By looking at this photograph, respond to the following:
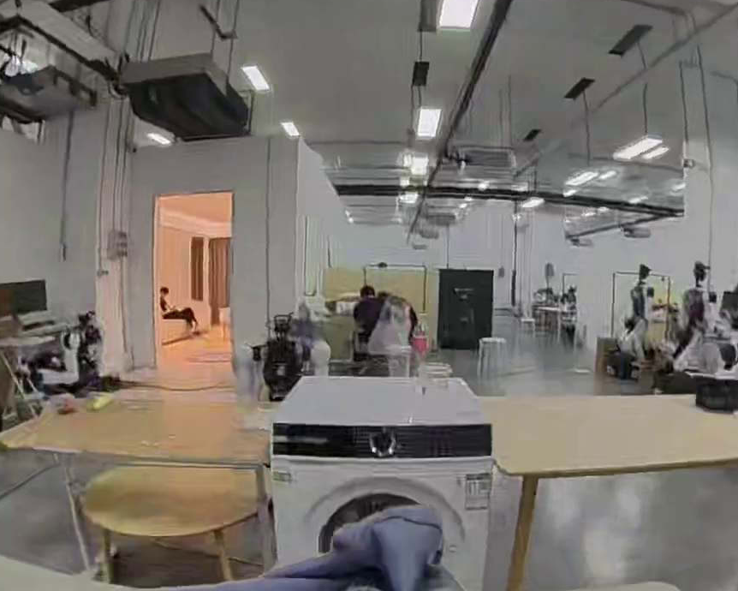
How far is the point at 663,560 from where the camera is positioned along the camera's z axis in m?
1.740

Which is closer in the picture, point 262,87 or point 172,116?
point 172,116

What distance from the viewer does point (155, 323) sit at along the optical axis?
20.321ft

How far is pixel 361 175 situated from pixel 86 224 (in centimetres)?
487.0

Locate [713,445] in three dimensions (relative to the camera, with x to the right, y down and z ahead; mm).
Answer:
(1052, 432, 1187)

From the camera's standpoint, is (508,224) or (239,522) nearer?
(239,522)

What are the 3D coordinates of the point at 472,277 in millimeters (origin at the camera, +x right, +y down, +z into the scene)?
(1609, -305, 7526)

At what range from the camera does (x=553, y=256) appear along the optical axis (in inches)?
301.42

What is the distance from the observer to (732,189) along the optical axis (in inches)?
198.56

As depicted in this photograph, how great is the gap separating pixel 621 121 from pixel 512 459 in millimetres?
8224

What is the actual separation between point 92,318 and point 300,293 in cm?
315.9

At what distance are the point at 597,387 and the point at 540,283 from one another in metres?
2.683

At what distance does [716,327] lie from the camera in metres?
3.922

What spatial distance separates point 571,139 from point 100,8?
769.0 cm

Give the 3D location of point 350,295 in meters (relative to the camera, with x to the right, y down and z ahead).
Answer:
(-0.278, -0.011, 7.312)

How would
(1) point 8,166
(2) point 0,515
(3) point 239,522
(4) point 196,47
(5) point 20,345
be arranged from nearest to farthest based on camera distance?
(3) point 239,522
(2) point 0,515
(5) point 20,345
(1) point 8,166
(4) point 196,47

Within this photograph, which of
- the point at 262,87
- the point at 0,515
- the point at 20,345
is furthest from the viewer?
the point at 262,87

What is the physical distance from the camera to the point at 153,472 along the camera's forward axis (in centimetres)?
178.1

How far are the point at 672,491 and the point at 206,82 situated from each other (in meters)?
5.490

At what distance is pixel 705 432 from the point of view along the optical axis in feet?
4.360

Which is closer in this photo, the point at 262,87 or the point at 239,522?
the point at 239,522

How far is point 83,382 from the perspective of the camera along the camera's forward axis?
3.373m

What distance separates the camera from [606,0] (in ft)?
17.811
